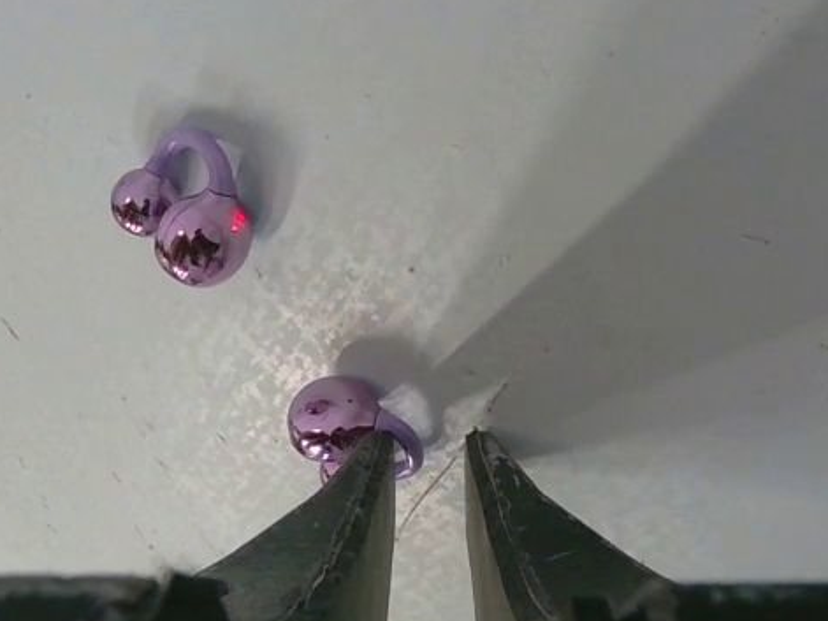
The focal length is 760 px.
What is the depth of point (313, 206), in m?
0.14
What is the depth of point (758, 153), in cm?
9.7
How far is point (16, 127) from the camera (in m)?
0.16
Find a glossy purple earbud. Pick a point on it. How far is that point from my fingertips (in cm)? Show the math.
Where the fingertips would meet: pixel (430, 445), depth: about 14.9 cm
Glossy purple earbud: pixel (196, 224), depth: about 13.3 cm
Forward = object depth - fingertip depth = 13.3 - 14.9 = -1.6 cm
Right of the fingertips: about -4.1 cm
Down from the fingertips: about -4.1 cm
Straight-line distance = sqrt(forward^2 + right^2 + down^2) = sqrt((-1.6)^2 + (-4.1)^2 + (-4.1)^2) = 6.0 cm
